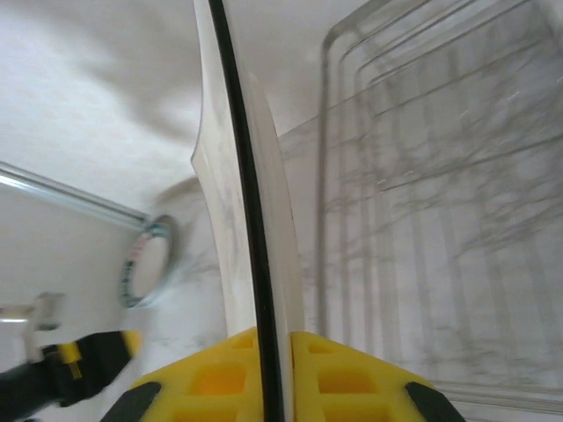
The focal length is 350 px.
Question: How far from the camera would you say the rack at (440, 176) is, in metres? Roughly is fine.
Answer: 0.38 metres.

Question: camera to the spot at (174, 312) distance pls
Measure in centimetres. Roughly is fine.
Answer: The camera is 65 centimetres from the spot at (174, 312).

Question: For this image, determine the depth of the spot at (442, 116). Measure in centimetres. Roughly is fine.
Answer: 40 centimetres, roughly.

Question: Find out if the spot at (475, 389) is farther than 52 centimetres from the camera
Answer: no

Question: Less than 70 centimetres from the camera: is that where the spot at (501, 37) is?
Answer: yes

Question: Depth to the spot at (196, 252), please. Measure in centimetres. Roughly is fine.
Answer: About 67 centimetres from the camera.

